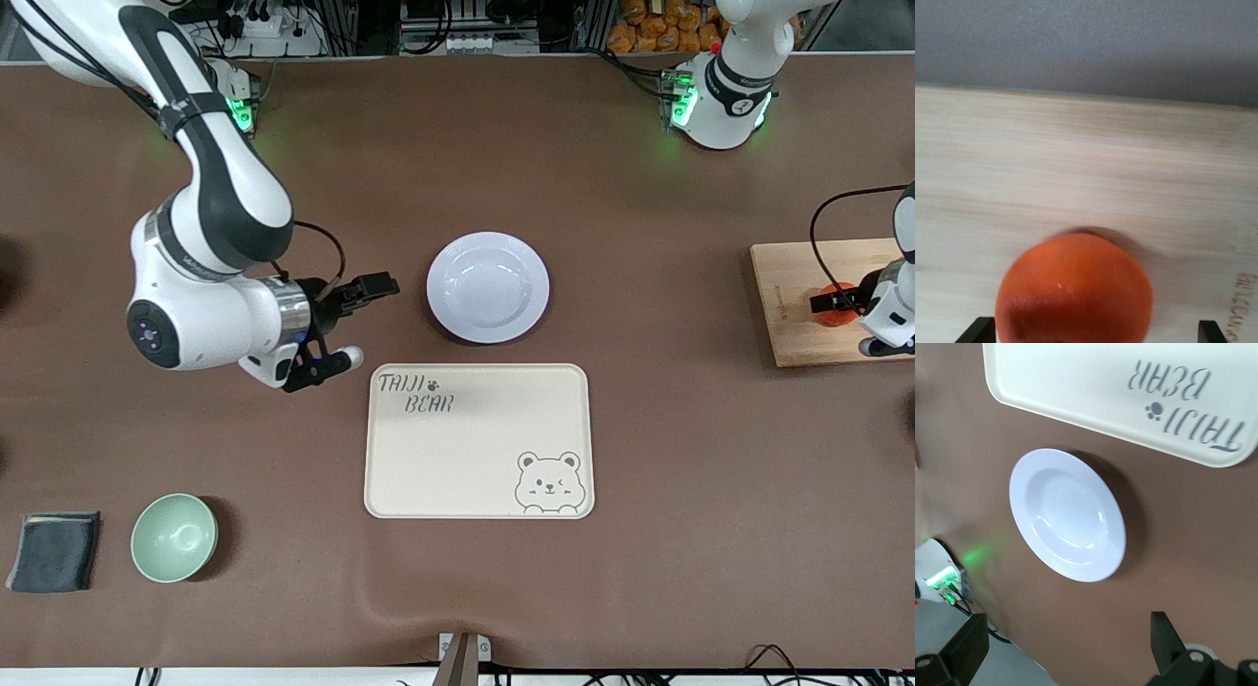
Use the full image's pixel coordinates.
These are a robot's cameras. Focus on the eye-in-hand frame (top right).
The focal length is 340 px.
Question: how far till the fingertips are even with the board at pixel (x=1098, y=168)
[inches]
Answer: 0.5 inches more.

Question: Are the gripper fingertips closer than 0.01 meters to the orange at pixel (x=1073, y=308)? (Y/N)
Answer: N

